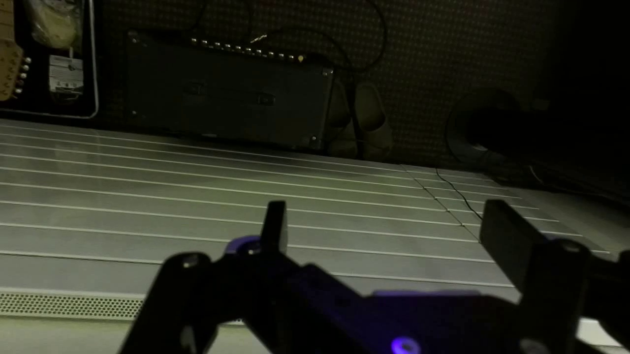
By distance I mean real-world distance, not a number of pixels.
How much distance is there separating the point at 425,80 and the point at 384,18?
9.59 inches

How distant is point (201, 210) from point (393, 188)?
0.53m

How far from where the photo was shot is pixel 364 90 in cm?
118.1

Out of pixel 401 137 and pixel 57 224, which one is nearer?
pixel 57 224

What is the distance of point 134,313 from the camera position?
1.473 feet

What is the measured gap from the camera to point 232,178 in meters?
0.87

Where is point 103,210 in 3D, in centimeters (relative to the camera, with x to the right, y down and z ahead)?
(-37.1, 5.7, 62.6)

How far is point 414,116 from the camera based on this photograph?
4.080 ft

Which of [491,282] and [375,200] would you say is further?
[375,200]

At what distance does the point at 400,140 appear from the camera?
126.7 centimetres

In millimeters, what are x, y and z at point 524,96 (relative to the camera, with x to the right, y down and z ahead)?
(726, -287, 1266)

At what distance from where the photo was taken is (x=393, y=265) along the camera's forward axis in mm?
605

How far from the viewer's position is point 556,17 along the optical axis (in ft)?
3.86

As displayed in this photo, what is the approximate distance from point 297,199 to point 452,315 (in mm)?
725

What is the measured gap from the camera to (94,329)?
44.5cm

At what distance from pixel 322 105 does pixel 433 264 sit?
0.44m

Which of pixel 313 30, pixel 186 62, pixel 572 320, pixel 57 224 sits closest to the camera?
pixel 572 320

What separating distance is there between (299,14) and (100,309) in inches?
37.33

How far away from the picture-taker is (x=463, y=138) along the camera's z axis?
128.8 centimetres

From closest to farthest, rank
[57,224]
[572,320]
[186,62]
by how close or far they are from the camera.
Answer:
[572,320]
[57,224]
[186,62]

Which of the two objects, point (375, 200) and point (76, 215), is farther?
point (375, 200)

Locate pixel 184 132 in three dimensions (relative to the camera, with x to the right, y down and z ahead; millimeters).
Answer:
(-318, -110, 864)

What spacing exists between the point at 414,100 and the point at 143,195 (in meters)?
0.90
